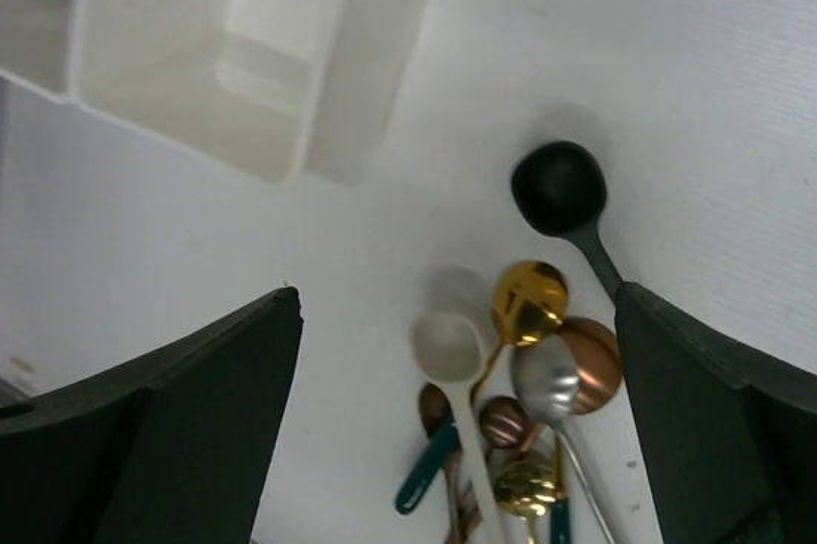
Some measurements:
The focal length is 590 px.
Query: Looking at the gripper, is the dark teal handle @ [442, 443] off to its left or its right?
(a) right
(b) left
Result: (b)
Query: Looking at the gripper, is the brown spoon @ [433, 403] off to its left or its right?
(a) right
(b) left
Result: (b)
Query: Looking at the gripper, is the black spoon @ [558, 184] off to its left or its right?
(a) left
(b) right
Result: (b)
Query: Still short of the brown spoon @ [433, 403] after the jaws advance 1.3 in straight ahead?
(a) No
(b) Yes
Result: (b)
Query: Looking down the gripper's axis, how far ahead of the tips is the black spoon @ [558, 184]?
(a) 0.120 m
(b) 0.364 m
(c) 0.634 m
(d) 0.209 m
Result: (a)
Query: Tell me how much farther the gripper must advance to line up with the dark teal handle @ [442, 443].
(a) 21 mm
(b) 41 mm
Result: (b)
